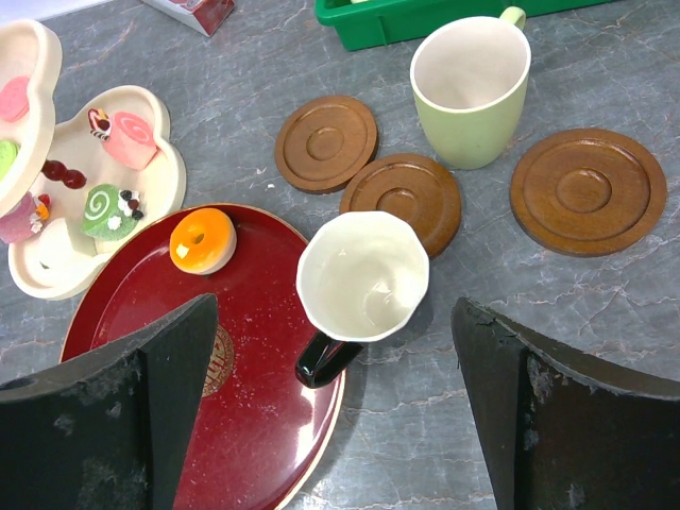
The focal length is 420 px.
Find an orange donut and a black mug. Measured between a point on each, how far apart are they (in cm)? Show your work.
Orange donut: at (203, 240), depth ≈ 39.7 cm
Black mug: at (363, 278), depth ≈ 26.6 cm
Offset in the image plane ≈ 14.8 cm
Depth offset = 39.7 - 26.6 = 13.1 cm
Total distance = sqrt(offset in the image plane^2 + depth offset^2) = sqrt(14.8^2 + 13.1^2) = 19.8 cm
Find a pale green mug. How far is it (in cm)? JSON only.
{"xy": [470, 85], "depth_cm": 34.8}
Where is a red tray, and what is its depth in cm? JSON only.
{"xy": [255, 404], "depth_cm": 36.3}
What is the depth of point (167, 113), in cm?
51.6
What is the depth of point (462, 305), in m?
0.139
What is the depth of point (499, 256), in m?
0.344
